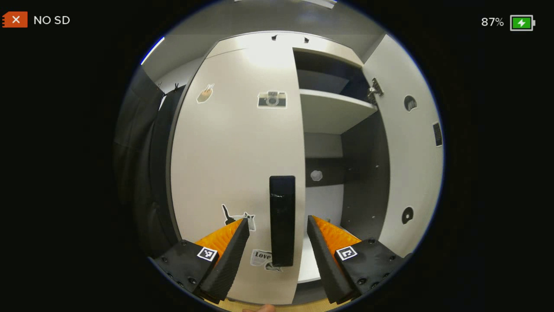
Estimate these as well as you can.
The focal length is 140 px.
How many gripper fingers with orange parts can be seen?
Two gripper fingers with orange parts can be seen.

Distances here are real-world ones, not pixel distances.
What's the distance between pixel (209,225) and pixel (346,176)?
51.4 cm or so.

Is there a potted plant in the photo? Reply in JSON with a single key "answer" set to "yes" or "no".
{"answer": "no"}

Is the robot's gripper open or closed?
Open

